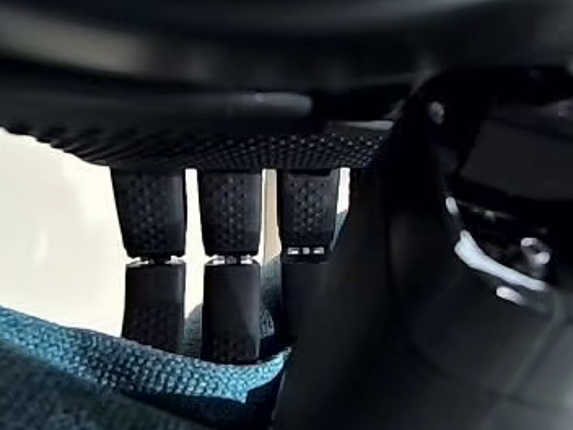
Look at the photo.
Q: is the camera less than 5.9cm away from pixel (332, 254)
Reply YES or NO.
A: NO
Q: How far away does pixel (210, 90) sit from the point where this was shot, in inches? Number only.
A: 2.5
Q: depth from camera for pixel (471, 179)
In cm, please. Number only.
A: 6.6
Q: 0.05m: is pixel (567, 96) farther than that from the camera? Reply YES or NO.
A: YES
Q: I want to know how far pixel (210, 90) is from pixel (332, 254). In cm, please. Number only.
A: 3.0
